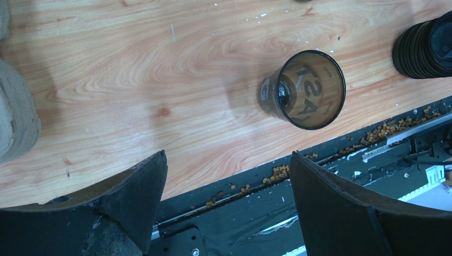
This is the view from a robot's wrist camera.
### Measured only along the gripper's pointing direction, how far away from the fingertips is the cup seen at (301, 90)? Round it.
17 centimeters.

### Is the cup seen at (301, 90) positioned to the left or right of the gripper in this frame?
Right.

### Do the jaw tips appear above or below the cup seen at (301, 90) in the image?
Below.

